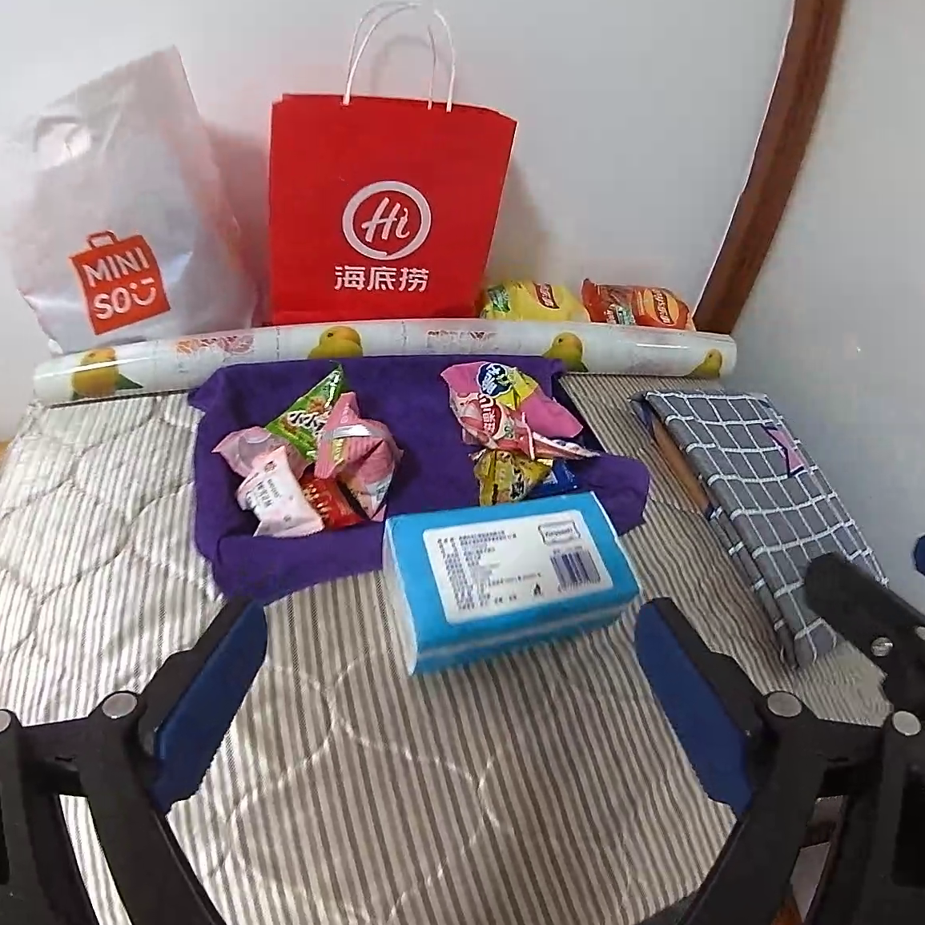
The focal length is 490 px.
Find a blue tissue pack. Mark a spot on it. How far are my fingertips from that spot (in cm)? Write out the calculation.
Where the fingertips would meet: at (450, 595), depth ≈ 13.1 cm
Blue tissue pack: at (506, 577), depth ≈ 29.4 cm
Forward = object depth - fingertip depth = 29.4 - 13.1 = 16.3 cm
Right of the fingertips ≈ 3.4 cm
Down from the fingertips ≈ 3.2 cm
Straight-line distance = √(forward² + right² + down²) = √(16.3² + 3.4² + 3.2²) = 17.0 cm
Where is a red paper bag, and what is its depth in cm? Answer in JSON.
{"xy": [381, 190], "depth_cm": 40.1}
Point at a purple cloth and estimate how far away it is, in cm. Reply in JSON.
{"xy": [400, 389], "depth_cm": 47.9}
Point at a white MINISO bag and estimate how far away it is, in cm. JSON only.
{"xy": [106, 190], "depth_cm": 28.6}
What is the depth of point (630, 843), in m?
0.23
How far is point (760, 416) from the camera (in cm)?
53.9
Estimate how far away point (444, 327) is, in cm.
48.3
